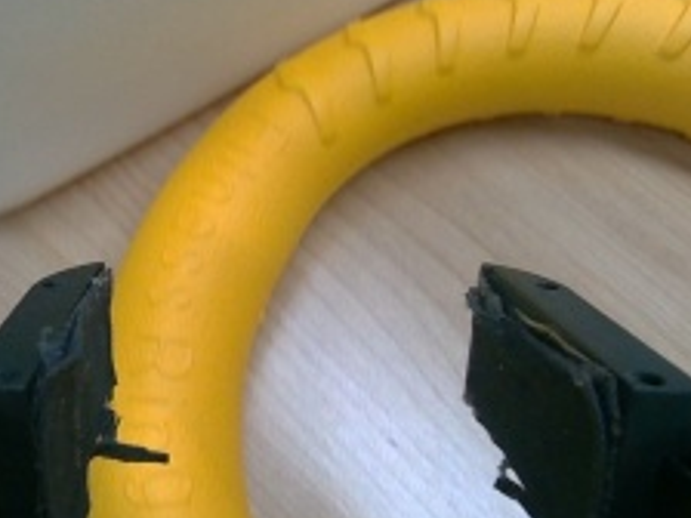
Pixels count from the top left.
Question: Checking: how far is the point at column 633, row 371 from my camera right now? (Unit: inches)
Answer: ~3.0 in

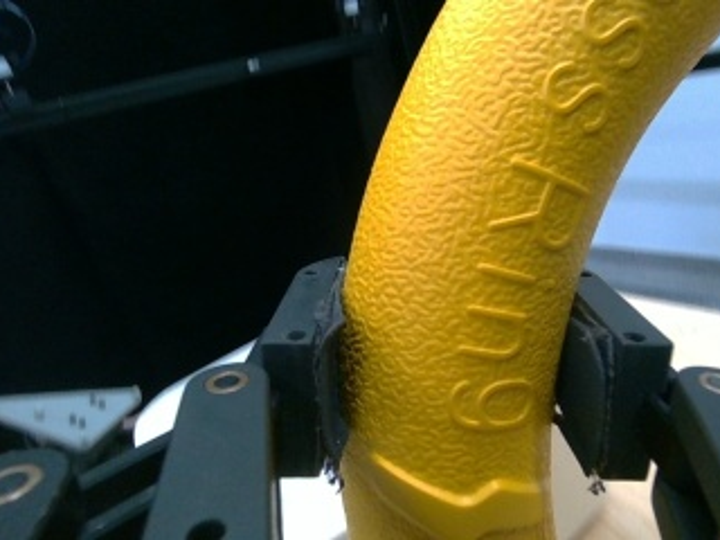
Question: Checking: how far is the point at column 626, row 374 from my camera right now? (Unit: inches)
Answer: ~2.7 in

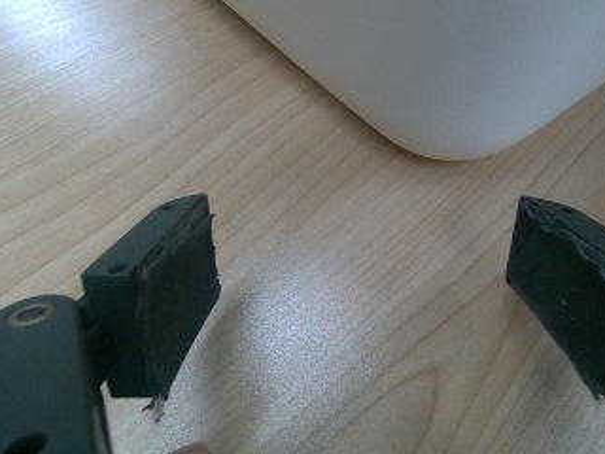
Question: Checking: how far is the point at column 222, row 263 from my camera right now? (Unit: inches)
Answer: ~4.8 in

